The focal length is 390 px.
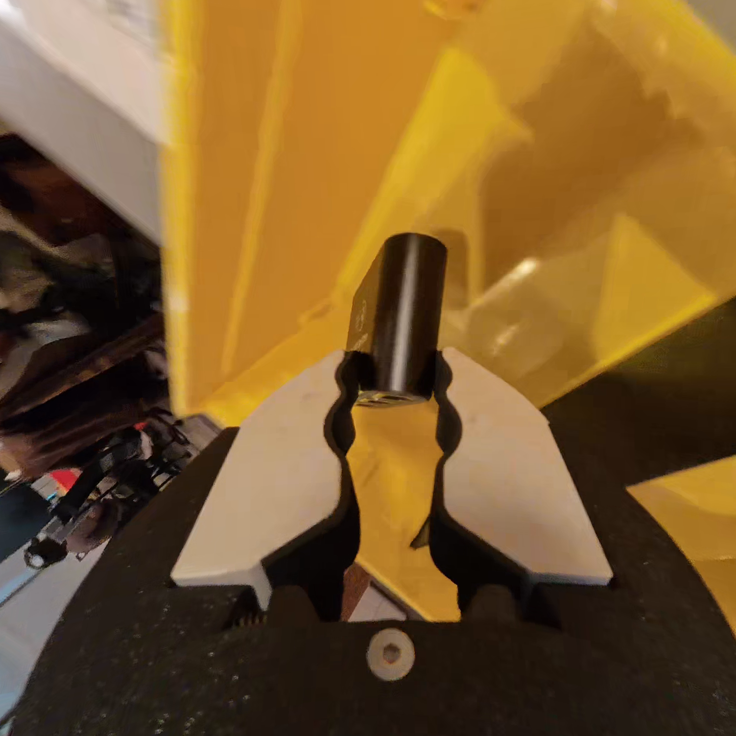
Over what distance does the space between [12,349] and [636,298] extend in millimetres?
1912

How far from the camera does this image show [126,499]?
132.53 inches

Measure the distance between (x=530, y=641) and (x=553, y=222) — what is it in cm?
14.9

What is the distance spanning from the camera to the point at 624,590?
2.21 inches

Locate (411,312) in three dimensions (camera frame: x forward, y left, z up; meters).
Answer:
(0.127, -0.015, 0.017)

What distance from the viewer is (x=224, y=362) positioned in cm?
19.3

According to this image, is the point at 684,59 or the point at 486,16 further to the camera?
the point at 486,16

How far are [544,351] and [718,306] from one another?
0.067m

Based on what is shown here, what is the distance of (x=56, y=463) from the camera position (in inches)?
67.73

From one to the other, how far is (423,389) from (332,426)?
4.1 cm

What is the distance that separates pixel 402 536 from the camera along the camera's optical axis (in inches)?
8.44

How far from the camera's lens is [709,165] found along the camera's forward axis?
11.8cm

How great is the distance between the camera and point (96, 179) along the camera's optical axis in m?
0.306

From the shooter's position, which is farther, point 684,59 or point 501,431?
point 501,431

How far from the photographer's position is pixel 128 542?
0.226ft

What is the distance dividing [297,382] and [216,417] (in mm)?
113

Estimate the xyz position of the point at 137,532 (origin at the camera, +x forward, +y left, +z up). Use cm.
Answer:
(7.1, 4.0, -2.9)

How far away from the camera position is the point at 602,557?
0.061 meters

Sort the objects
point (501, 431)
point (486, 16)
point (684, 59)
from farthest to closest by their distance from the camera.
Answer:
point (486, 16), point (501, 431), point (684, 59)

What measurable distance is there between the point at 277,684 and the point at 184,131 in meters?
0.103

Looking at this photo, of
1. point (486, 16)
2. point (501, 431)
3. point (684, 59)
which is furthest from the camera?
point (486, 16)

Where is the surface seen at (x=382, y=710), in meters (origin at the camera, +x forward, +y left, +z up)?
(0.043, -0.002, -0.039)
